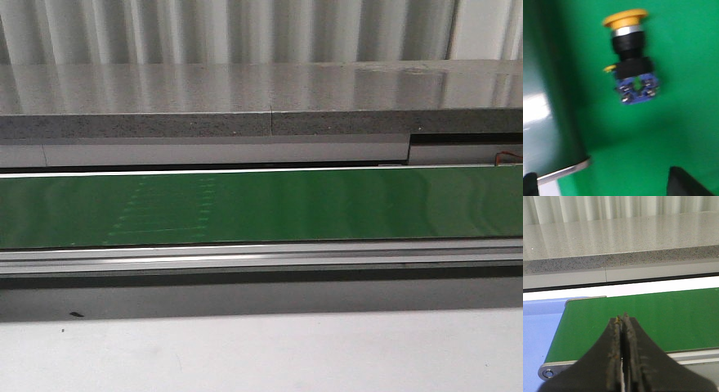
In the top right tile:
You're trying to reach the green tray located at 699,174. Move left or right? The lateral correction needed for the green tray located at 699,174 is to the right.
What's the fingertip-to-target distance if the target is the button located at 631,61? The separation between the fingertips and the button located at 631,61 measures 0.151 m.
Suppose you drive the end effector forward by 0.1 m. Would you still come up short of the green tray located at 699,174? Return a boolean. True
